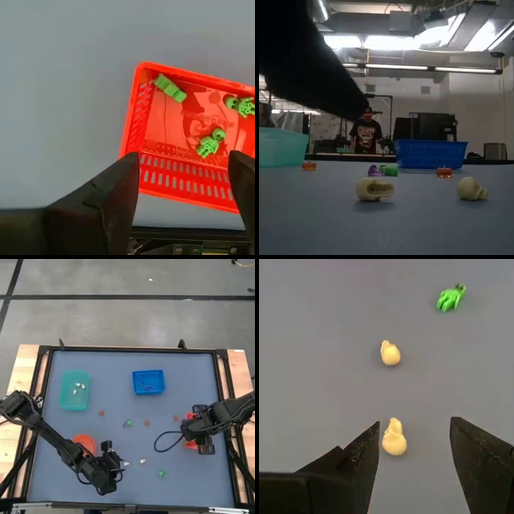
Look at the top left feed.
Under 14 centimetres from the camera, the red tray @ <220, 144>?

No.

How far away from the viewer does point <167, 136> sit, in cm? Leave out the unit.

23.8

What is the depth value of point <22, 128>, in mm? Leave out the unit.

265

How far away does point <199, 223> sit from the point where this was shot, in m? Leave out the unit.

0.268

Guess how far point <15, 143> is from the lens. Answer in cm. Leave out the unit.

27.3

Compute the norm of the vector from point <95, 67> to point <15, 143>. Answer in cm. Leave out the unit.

12.7

